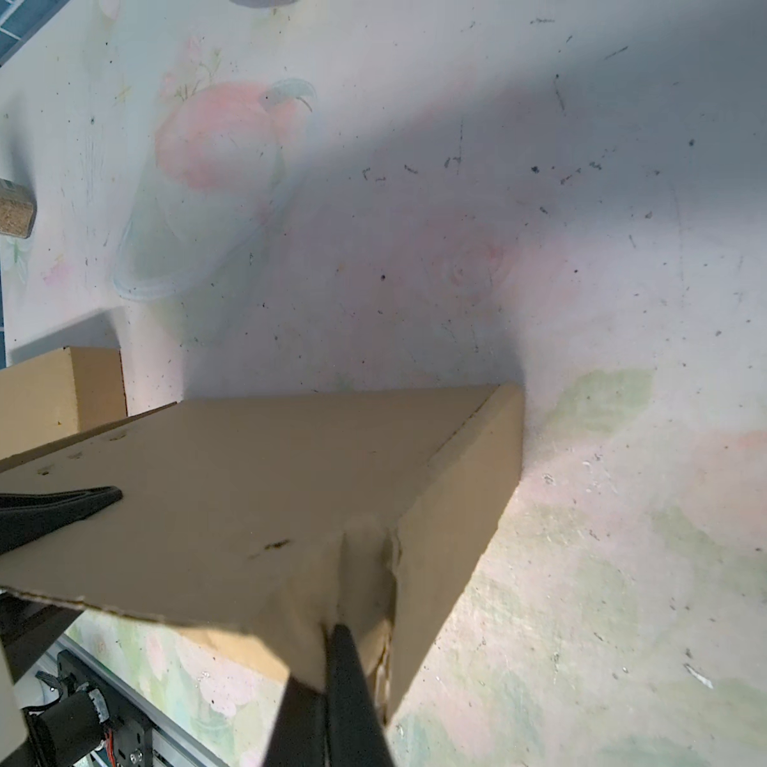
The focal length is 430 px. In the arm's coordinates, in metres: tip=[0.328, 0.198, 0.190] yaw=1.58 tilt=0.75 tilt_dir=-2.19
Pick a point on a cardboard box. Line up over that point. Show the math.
Cardboard box: pixel (57, 395)
Spot straight below the gripper: (494, 499)
Gap right in the image ≈ -0.419 m
Gap up in the image ≈ 0.039 m
Image right, in the arm's axes = (cos(yaw), sin(yaw)) = (cos(1.58), sin(1.58)) = (-0.009, 1.000)
Image up, in the arm's axes = (-sin(yaw), cos(yaw)) = (-1.000, -0.009)
Move = gap right × image right + gap up × image up = -0.419 × (-0.009, 1.000) + 0.039 × (-1.000, -0.009) = (-0.035, -0.419) m
Goal = tip + move = (0.328, 0.198) + (-0.035, -0.419) = (0.293, -0.221) m
Length of the move = √((-0.035)² + (-0.419)²) = 0.420 m
Already lined up (within 0.02 m)? 0.420 ≥ 0.02, so no
